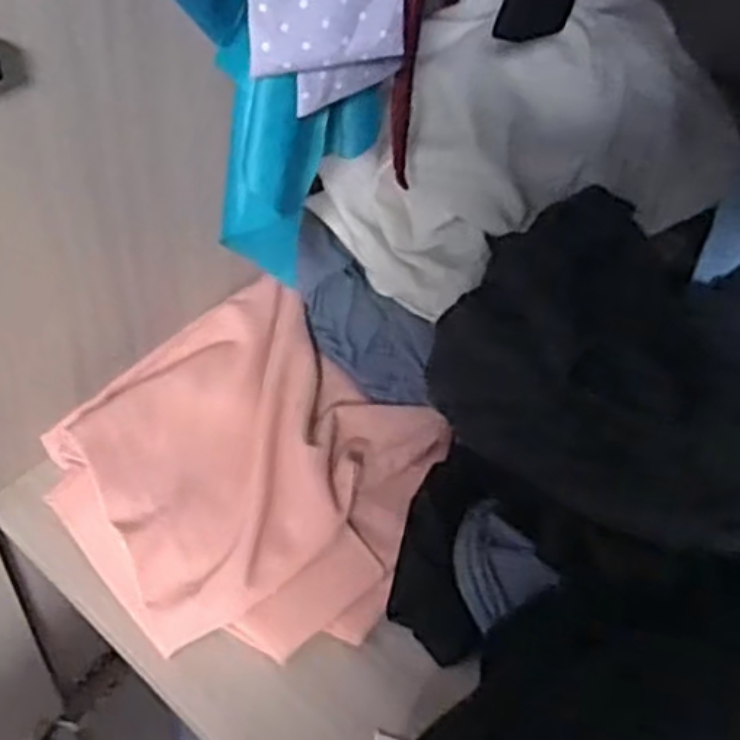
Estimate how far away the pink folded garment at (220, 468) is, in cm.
53.0
